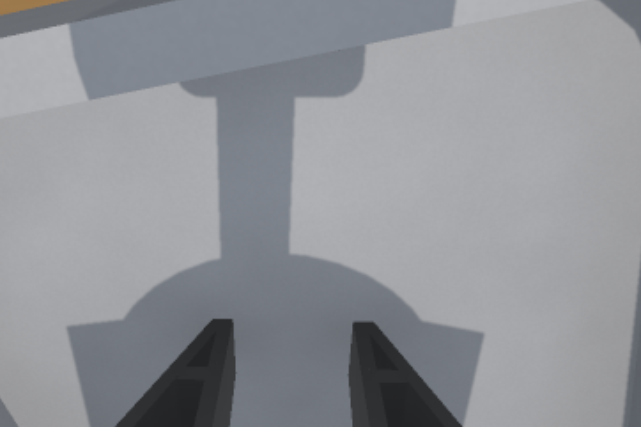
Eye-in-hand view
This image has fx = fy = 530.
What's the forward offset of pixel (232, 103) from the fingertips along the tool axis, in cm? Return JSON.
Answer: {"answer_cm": 0.6}
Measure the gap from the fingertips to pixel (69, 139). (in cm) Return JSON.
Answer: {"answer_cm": 6.8}
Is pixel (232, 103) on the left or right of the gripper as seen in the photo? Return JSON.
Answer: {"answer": "left"}
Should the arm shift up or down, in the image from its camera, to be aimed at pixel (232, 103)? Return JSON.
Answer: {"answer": "up"}
